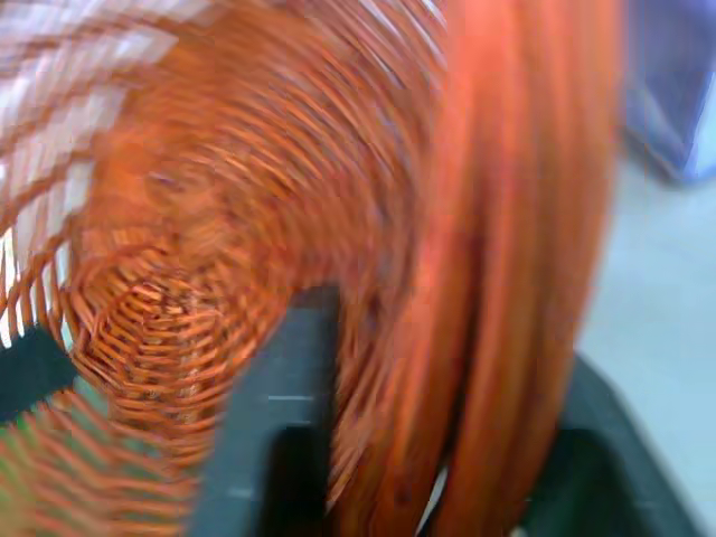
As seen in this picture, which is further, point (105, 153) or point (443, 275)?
point (105, 153)

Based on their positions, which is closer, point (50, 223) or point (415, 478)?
point (415, 478)

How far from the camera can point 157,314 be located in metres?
0.169

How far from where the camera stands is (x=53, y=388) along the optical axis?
0.518ft

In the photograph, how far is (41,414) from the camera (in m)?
0.153

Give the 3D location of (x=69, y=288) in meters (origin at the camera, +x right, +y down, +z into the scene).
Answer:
(-0.116, 0.007, 0.176)

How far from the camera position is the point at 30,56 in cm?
16.6

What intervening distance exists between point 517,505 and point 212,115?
0.163 meters

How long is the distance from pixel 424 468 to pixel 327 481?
0.014 meters

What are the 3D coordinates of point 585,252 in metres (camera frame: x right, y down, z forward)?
(0.029, -0.002, 0.057)

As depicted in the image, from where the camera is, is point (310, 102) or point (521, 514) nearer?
point (521, 514)

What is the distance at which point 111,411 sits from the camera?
15.4 centimetres

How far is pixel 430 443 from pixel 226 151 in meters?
0.140

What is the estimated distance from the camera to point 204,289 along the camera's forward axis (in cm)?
16.5

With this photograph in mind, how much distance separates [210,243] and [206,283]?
1.5 centimetres

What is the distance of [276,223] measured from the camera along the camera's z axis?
152 mm

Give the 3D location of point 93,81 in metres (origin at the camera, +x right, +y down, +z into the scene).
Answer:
(-0.104, -0.074, 0.171)

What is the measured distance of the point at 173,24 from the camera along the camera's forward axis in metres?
0.165

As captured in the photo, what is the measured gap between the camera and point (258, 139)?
6.21 inches

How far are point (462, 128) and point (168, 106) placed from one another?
156mm

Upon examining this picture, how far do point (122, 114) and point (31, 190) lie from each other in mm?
48
